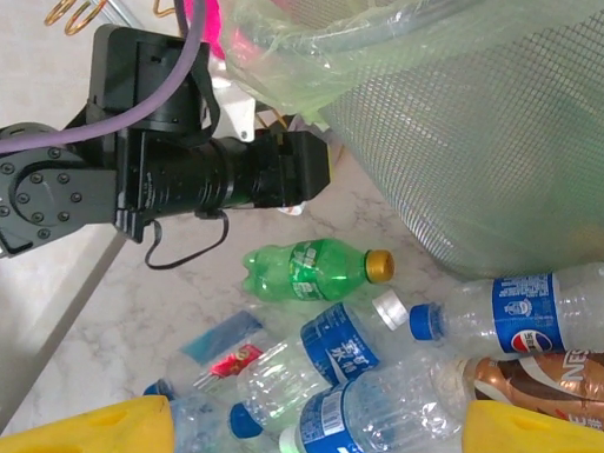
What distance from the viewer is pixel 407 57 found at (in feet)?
0.643

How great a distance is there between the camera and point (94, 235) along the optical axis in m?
0.801

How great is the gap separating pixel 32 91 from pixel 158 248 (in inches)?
11.92

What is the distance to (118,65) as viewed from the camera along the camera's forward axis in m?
0.284

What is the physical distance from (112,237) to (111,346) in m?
0.257

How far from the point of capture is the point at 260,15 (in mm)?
235

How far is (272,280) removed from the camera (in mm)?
469

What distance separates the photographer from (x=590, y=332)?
29.6 cm

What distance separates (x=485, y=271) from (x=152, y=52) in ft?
0.952

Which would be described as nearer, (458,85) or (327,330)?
(458,85)

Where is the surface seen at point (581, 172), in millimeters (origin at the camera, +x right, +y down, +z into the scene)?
(160, -31, 261)

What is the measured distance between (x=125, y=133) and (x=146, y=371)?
36.6 centimetres

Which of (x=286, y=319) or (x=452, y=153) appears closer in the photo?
(x=452, y=153)

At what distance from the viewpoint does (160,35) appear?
289 mm

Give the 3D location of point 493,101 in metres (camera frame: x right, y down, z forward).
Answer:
(0.091, -0.059, 0.219)

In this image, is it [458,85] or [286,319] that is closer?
[458,85]

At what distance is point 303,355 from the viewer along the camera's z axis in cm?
39.7

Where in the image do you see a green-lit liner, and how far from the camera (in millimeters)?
(292, 62), 224 millimeters
